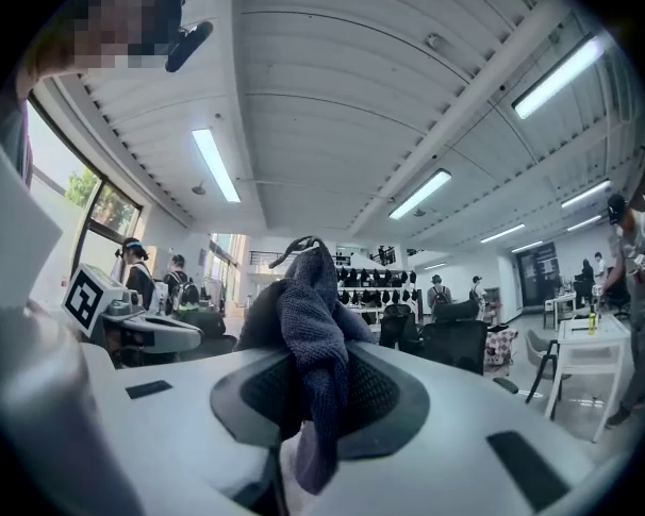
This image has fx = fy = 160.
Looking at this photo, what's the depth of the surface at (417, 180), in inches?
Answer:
81.1 in
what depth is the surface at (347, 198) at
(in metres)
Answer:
2.654 m
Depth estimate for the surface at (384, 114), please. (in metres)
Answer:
1.203 m
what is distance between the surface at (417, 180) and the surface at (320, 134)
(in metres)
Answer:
1.566 m
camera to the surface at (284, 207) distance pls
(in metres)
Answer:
2.953 m
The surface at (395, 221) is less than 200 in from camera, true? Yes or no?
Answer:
yes
